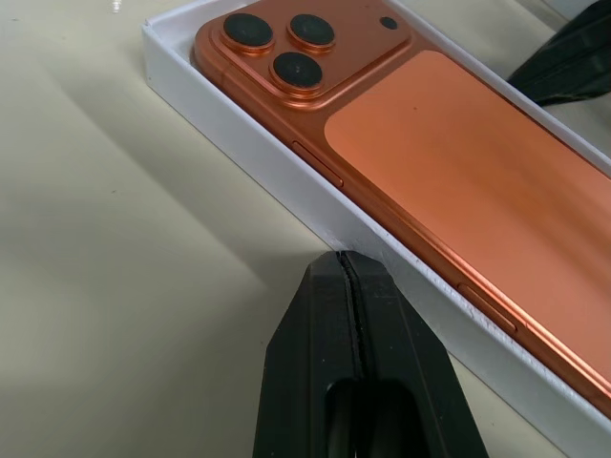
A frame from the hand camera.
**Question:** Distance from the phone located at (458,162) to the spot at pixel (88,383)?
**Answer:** roughly 0.103 m

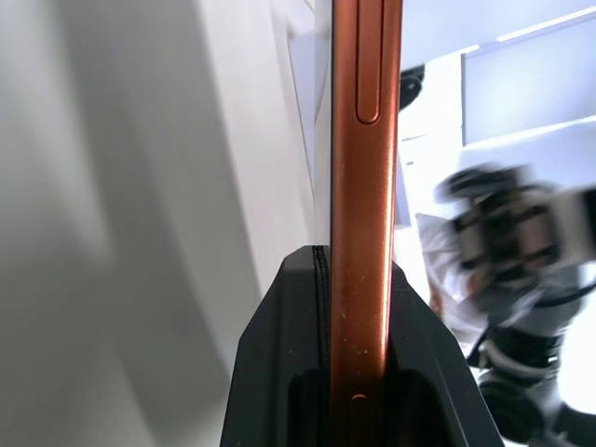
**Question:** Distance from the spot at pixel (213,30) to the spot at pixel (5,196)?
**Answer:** roughly 0.125 m

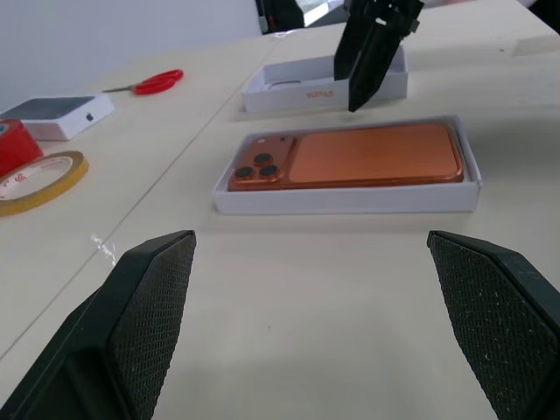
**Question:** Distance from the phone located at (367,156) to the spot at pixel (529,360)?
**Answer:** roughly 0.189 m

